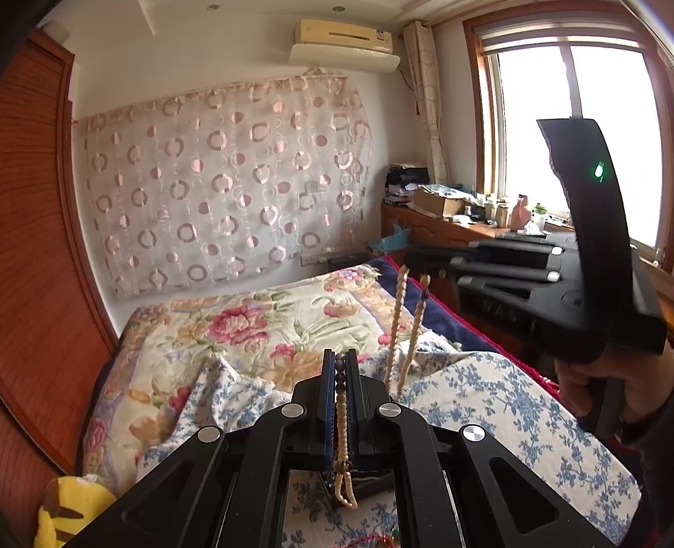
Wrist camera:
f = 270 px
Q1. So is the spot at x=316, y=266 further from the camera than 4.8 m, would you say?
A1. No.

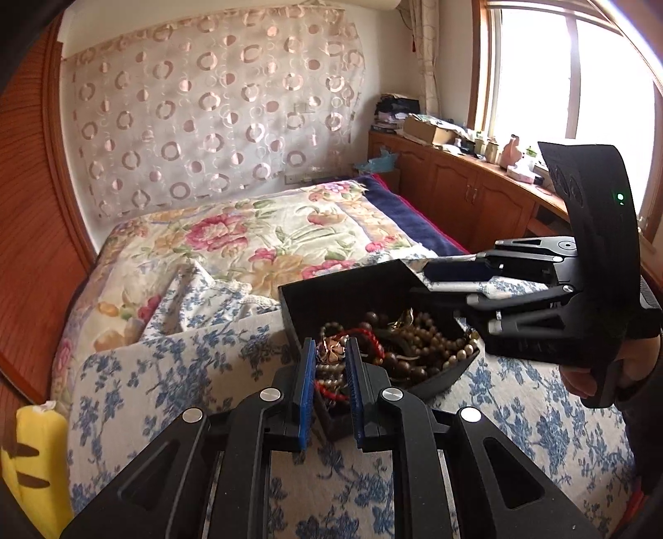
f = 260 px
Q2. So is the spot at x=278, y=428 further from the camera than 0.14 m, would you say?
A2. No.

